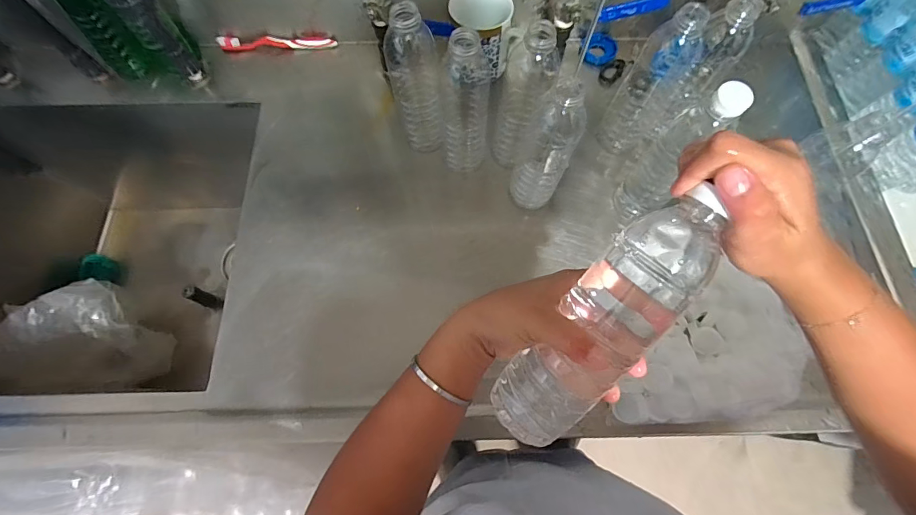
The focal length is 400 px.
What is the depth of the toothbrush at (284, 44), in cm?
65.4
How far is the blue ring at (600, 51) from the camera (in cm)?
64.8
